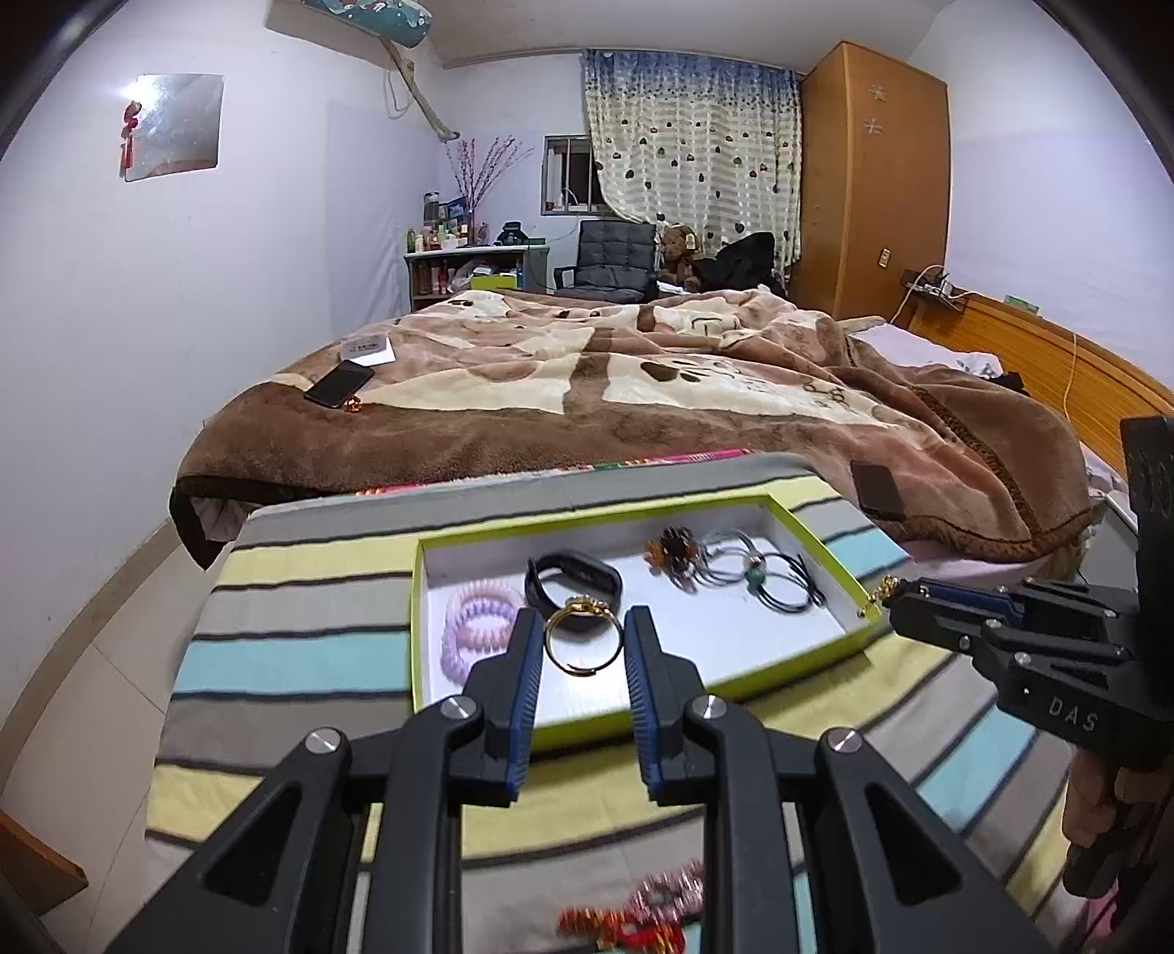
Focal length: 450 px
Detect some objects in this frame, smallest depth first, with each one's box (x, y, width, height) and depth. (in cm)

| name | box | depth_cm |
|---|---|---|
| green and white tray | [412, 481, 469, 268] | 26.1 |
| spiral hair tie | [440, 580, 85, 108] | 28.8 |
| black fitness band | [525, 550, 97, 83] | 29.8 |
| brown hair clip | [645, 526, 56, 60] | 31.6 |
| black smartphone | [850, 460, 55, 60] | 57.2 |
| black smartphone | [305, 360, 69, 49] | 75.5 |
| brown blanket | [171, 291, 919, 274] | 79.9 |
| brown teddy bear | [658, 225, 42, 67] | 213.7 |
| black office chair | [554, 219, 104, 85] | 226.6 |

